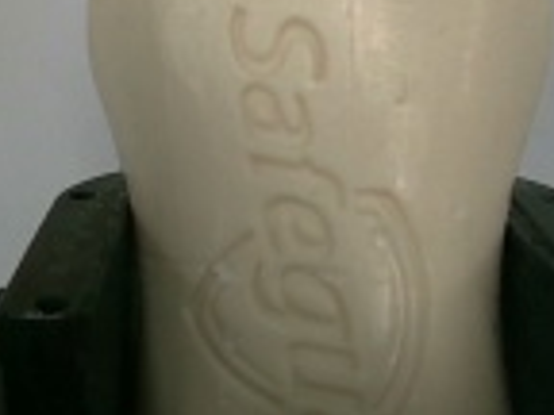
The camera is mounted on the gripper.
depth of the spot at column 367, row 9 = 6.9 centimeters
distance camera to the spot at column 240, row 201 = 7.1 centimeters
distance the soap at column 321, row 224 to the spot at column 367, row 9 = 1.8 centimeters
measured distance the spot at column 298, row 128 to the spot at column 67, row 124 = 10.1 centimeters
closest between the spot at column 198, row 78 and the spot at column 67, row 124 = The spot at column 198, row 78
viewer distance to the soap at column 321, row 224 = 7.0 centimeters
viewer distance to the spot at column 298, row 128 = 7.0 centimeters
